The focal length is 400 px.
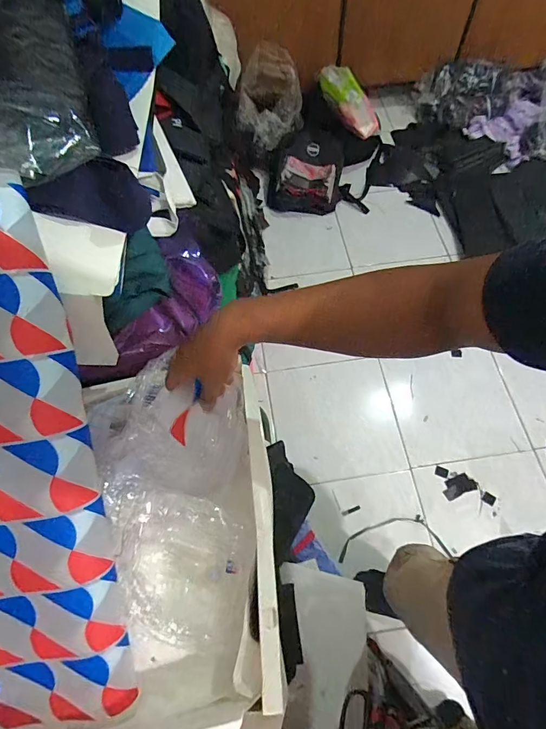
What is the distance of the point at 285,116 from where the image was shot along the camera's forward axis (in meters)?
1.54

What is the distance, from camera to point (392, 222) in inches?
67.84

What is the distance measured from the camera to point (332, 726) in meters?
0.59

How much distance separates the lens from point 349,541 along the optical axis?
3.752ft

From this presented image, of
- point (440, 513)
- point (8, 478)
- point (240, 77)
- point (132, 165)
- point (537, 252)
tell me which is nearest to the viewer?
point (537, 252)

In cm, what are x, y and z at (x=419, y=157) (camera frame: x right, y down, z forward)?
(66.3, -93.8, 179.1)

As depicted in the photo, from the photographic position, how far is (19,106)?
17.27 inches

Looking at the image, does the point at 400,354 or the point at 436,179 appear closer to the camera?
the point at 400,354

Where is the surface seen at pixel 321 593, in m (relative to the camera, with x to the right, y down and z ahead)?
(0.083, 0.394, 0.681)

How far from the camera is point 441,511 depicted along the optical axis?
3.869ft

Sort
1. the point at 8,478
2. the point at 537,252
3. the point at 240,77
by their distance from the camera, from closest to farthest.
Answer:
the point at 537,252
the point at 8,478
the point at 240,77

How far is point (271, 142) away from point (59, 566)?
1631 mm

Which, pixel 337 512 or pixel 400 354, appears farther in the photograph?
pixel 337 512

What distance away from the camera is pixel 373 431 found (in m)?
1.28

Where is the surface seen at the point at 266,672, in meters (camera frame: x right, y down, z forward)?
(-0.007, 0.304, 0.391)

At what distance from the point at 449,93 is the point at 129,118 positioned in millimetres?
1870

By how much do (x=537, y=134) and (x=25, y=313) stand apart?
2267 mm

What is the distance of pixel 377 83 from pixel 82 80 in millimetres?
2015

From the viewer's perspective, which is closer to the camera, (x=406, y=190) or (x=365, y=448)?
(x=365, y=448)

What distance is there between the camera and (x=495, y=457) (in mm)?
1243

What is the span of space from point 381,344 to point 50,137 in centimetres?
43.6

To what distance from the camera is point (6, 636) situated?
0.43 metres

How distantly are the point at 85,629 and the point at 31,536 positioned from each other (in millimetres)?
117
